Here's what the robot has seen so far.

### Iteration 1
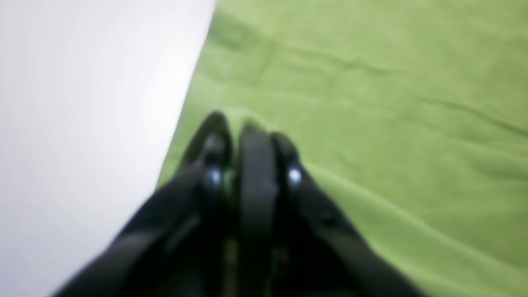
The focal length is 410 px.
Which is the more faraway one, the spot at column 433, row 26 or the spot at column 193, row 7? the spot at column 433, row 26
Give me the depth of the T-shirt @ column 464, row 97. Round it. 10in

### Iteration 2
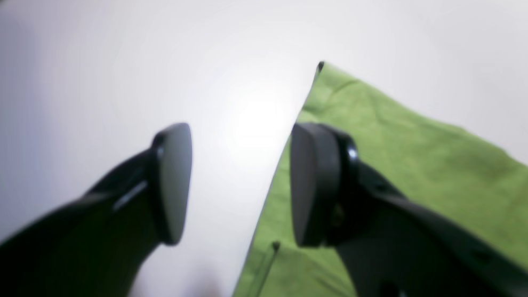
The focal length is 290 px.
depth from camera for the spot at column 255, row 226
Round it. 9in
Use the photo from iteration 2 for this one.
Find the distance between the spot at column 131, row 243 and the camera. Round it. 3in
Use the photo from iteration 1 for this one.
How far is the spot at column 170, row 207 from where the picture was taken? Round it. 3in
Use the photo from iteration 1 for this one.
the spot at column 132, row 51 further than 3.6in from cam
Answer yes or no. yes
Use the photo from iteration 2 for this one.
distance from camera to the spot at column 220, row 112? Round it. 10in
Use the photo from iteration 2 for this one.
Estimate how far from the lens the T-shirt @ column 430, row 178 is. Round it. 10in
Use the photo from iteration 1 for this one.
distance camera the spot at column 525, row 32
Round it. 11in
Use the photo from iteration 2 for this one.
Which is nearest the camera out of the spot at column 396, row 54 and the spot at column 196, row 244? the spot at column 196, row 244
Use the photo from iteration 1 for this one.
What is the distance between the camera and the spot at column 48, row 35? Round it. 8in
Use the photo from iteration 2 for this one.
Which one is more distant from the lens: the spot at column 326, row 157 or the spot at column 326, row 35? the spot at column 326, row 35
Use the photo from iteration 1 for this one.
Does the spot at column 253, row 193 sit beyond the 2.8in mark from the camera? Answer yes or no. yes
